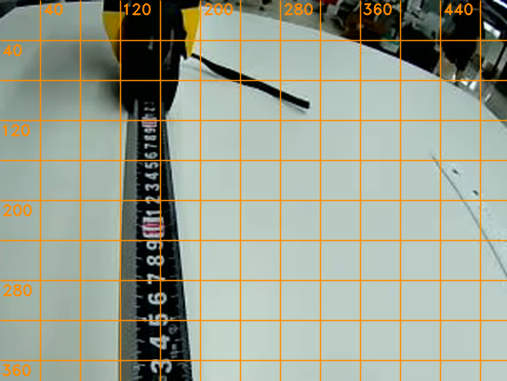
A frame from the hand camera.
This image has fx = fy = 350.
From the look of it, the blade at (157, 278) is 15 centimetres from the camera.
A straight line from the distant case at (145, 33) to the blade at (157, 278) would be 19 centimetres long.
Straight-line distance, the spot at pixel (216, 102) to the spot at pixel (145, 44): 9 centimetres.
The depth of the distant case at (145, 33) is 24 centimetres.
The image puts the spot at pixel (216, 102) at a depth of 31 centimetres.
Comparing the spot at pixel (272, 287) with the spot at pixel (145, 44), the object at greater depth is the spot at pixel (145, 44).
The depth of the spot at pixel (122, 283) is 15 centimetres.
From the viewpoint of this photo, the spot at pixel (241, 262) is 19 centimetres away.
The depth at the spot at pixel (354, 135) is 35 centimetres.
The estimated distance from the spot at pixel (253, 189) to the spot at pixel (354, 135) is 16 centimetres.
